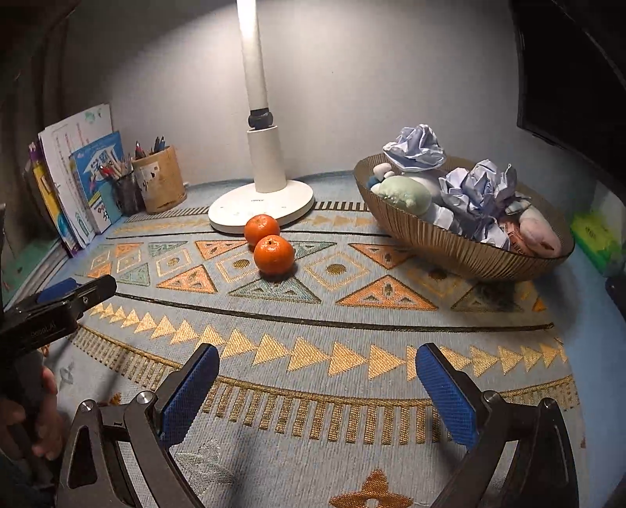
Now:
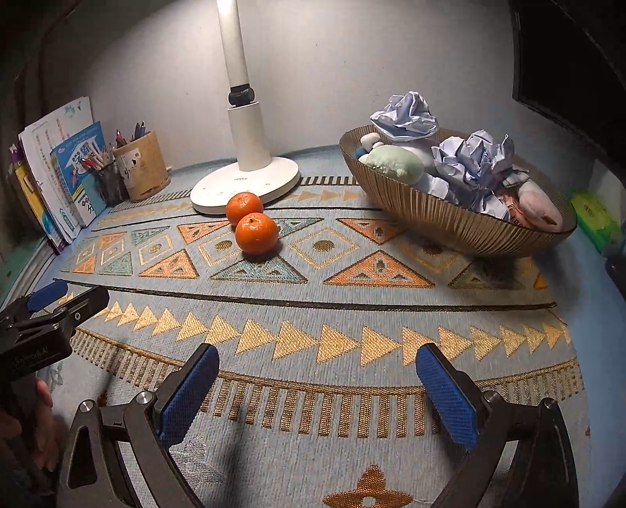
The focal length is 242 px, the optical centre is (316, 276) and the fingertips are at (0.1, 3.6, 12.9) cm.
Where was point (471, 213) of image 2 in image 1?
[471, 243]
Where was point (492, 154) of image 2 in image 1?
[495, 183]
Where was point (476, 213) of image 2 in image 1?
[476, 243]
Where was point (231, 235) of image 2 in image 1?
[249, 254]
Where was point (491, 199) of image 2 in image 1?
[492, 227]
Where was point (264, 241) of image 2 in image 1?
[281, 262]
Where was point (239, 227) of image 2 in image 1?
[258, 248]
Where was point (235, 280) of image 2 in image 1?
[253, 297]
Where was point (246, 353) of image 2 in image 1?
[262, 365]
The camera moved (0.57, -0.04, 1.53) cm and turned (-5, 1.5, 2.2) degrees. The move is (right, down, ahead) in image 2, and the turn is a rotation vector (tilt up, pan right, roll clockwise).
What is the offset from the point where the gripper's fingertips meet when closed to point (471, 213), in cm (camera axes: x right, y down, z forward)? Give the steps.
In image 1: (471, 243)
Lens distortion: too large to triangulate
Depth by eye ~ 11.6 cm
Right of the camera ~ 9.0 cm
Down from the camera ~ -3.7 cm
Offset = (right, down, depth) - fingertips = (9.0, -3.7, 11.6) - (0.1, 3.6, 12.9) = (8.9, -7.3, -1.3) cm
Between the fingers? no
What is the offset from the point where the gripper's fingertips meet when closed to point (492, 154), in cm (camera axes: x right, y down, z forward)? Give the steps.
In image 1: (495, 183)
Lens distortion: too large to triangulate
Depth by eye ~ 17.3 cm
Right of the camera ~ 18.0 cm
Down from the camera ~ -12.5 cm
Offset = (right, down, depth) - fingertips = (18.0, -12.5, 17.3) - (0.1, 3.6, 12.9) = (17.9, -16.1, 4.4) cm
Between the fingers? no
